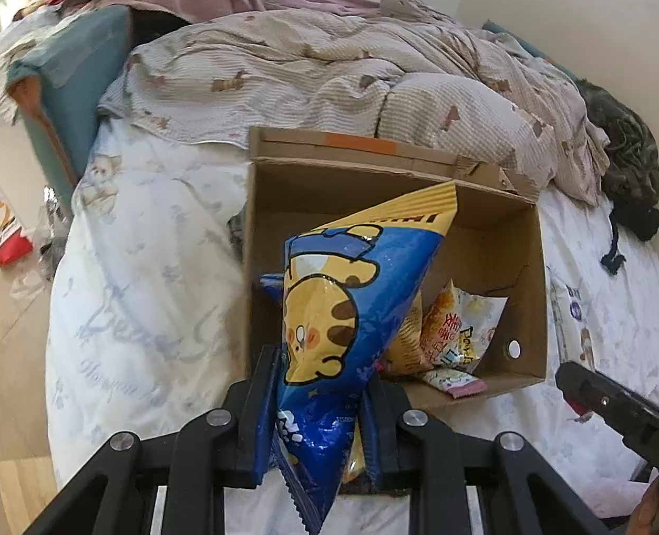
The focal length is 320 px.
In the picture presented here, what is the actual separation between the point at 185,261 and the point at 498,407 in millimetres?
400

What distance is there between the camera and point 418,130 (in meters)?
0.475

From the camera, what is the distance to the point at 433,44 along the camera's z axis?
575mm

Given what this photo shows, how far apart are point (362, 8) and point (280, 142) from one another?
1196 millimetres

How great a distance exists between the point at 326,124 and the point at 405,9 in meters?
0.931

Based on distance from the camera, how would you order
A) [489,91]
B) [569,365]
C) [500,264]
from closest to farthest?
[569,365] < [500,264] < [489,91]

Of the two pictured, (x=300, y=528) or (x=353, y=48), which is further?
(x=353, y=48)

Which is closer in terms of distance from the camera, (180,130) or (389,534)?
(389,534)

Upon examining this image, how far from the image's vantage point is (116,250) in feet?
1.088

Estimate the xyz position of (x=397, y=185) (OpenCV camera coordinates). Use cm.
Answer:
(5.8, -7.1, 26.8)

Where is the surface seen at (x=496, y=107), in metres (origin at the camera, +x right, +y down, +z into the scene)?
(0.283, -0.269, 0.444)

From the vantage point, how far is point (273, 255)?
0.320 meters

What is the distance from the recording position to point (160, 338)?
289 mm

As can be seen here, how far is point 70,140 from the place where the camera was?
0.343m

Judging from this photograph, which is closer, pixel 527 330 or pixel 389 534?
pixel 389 534

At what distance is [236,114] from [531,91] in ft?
1.977

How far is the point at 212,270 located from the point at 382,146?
27.4 centimetres

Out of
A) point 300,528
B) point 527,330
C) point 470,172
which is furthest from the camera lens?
point 470,172

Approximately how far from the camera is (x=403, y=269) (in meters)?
0.088

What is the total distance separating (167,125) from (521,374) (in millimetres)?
614

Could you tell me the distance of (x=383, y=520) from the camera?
22.8cm

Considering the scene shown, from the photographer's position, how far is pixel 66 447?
201 millimetres

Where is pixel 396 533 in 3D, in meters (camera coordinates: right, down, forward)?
(0.066, 0.246, 0.221)
